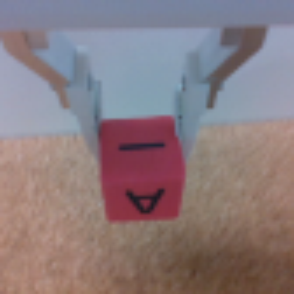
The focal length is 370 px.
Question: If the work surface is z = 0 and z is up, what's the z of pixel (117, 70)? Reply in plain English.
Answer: It's 5.0 centimeters up.

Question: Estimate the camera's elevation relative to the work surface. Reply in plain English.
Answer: It's 22.1 centimeters up.

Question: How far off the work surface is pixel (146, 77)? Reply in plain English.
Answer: It's 4.2 centimeters up.

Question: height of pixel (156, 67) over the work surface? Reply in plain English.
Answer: Its height is 5.2 centimeters.

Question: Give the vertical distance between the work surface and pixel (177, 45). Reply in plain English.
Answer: It's 7.1 centimeters up.

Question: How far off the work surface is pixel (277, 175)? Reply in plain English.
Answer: It's 0.0 centimeters up.

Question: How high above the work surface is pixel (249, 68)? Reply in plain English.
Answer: It's 5.1 centimeters up.

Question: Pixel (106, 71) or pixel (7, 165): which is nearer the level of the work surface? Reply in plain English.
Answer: Pixel (7, 165) is lower.

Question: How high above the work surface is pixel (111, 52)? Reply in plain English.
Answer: Its height is 6.7 centimeters.

